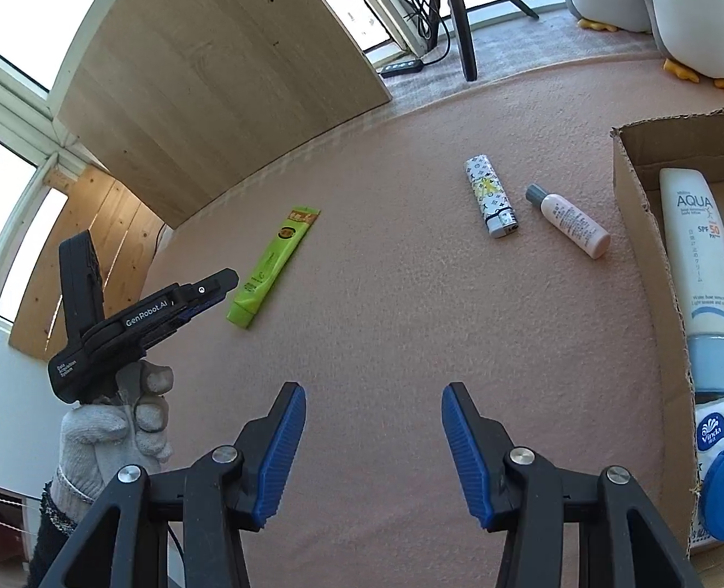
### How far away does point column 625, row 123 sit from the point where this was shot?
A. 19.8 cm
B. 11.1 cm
A. 19.8 cm

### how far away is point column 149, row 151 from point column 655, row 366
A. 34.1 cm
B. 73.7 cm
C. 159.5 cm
B. 73.7 cm

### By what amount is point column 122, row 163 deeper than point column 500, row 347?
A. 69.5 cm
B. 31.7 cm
B. 31.7 cm

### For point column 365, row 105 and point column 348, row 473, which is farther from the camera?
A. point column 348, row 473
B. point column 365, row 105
B. point column 365, row 105

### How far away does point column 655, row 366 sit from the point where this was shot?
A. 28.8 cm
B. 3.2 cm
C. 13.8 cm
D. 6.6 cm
C. 13.8 cm

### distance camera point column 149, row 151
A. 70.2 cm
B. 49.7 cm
B. 49.7 cm

